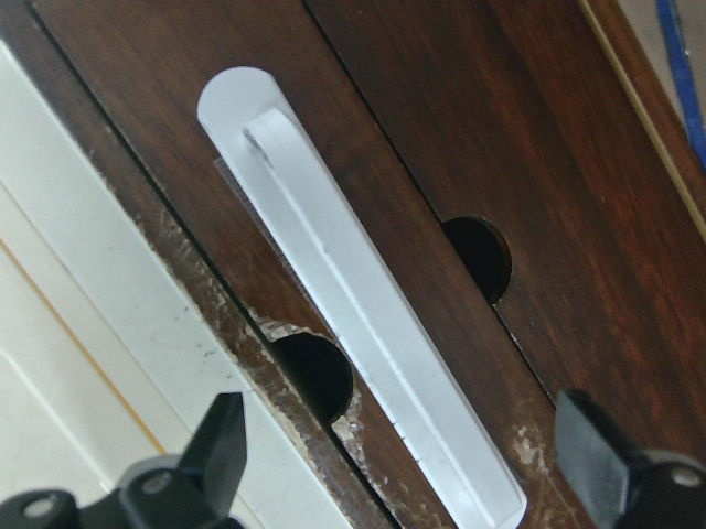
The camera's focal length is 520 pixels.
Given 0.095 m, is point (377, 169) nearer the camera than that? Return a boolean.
False
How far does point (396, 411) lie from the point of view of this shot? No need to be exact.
That's 0.19 m.
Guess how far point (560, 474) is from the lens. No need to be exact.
I'd say 0.22 m.
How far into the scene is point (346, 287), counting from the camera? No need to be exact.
I'd say 0.17 m.
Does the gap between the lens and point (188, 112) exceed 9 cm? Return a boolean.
True
